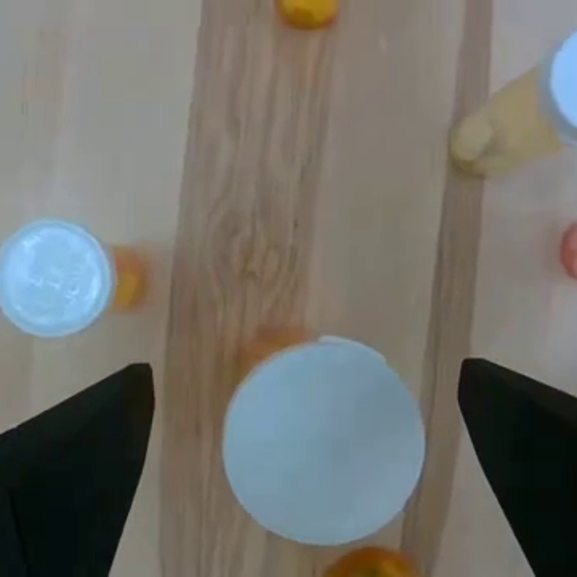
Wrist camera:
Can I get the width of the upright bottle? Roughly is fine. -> around 4 cm
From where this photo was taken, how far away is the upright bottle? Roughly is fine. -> around 11 cm
